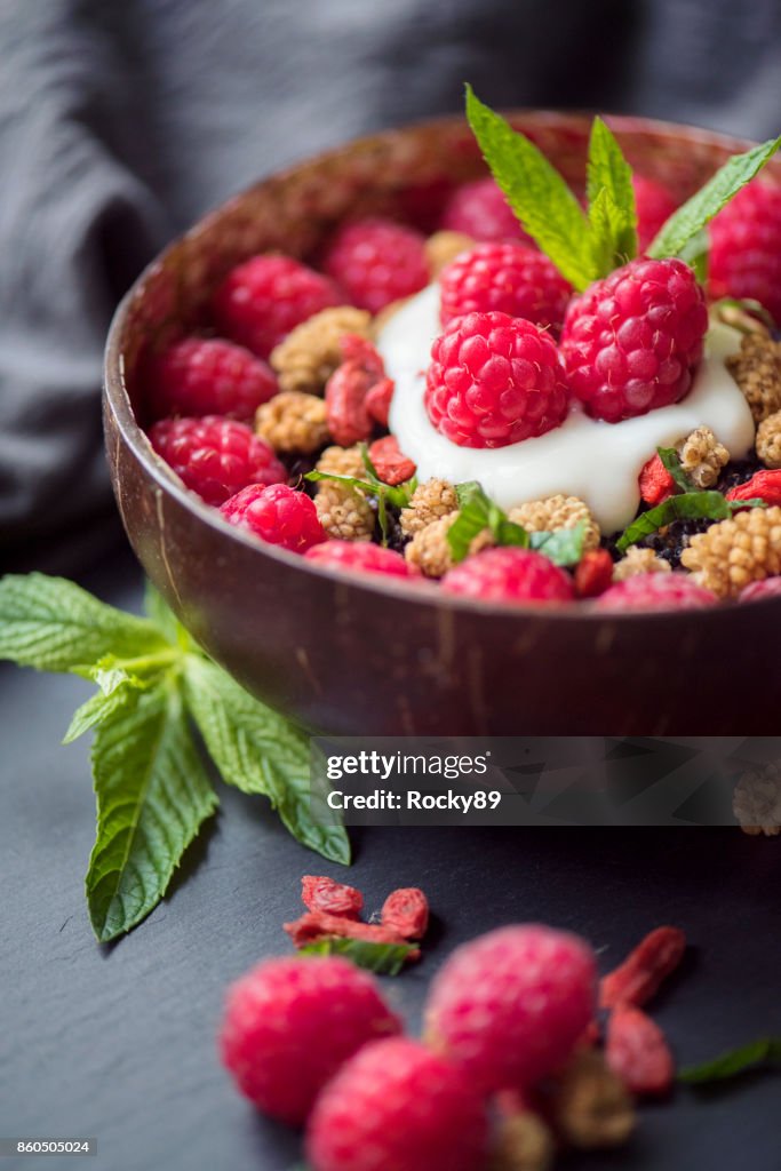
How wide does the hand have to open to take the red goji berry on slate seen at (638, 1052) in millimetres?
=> 8
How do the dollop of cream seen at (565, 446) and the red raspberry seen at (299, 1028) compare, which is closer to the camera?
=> red raspberry
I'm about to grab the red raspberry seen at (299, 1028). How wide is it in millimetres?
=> 21
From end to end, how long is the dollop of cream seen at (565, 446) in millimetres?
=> 51
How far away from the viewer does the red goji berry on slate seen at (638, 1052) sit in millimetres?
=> 264
